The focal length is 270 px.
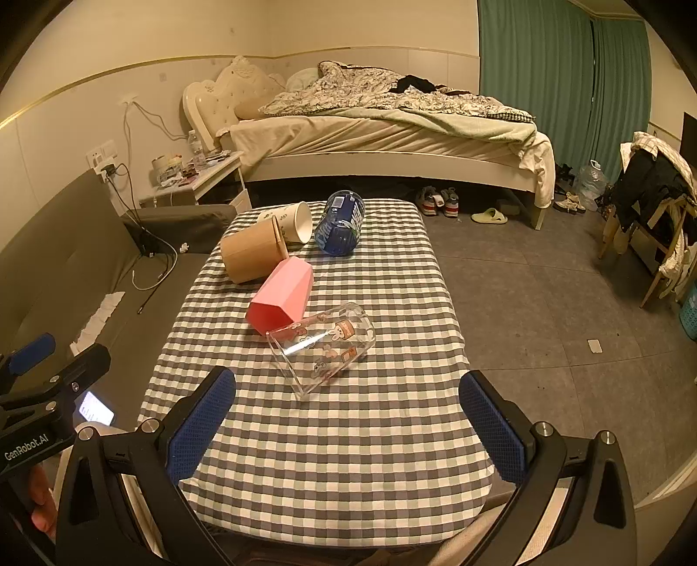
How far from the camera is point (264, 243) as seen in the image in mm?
341

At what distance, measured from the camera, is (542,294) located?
3.235 feet

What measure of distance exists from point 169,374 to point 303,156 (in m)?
1.31

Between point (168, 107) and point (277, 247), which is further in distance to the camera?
point (168, 107)

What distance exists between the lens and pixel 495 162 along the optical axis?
1.15 m

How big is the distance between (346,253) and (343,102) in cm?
121.9

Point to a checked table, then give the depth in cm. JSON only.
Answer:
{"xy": [330, 456], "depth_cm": 21.4}

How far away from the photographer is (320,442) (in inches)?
8.83

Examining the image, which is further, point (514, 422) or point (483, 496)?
point (483, 496)

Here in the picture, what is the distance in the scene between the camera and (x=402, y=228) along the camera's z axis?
0.47 metres

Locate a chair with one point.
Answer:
(662, 210)

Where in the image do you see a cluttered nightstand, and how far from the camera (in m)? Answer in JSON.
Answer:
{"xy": [201, 173], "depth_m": 0.990}

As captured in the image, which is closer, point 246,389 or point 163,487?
point 163,487

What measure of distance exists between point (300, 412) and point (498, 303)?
0.99 metres

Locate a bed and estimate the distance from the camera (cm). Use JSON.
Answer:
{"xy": [392, 135], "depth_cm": 117.2}

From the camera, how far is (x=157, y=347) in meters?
0.55

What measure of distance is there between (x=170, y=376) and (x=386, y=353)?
270 millimetres

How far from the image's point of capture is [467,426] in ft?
0.72

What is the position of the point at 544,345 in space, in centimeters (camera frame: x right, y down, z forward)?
(74.7, 20.2, 81.0)

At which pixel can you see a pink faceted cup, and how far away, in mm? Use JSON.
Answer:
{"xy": [283, 296], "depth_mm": 286}

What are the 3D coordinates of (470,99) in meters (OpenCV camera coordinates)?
(0.858, -1.359, 1.382)

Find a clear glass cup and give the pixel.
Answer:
(321, 345)

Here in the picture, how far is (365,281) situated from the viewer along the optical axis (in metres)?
0.38
